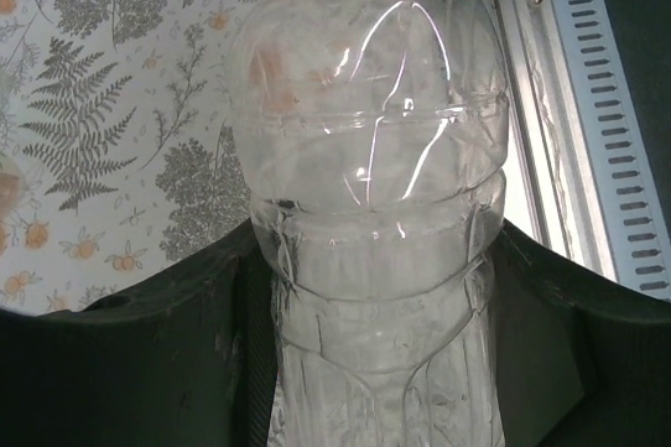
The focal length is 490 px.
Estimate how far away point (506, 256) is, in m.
0.100
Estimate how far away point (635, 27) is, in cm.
37.5
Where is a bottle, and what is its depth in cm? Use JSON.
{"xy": [365, 73], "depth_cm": 8.8}
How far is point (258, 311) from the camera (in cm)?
10.6
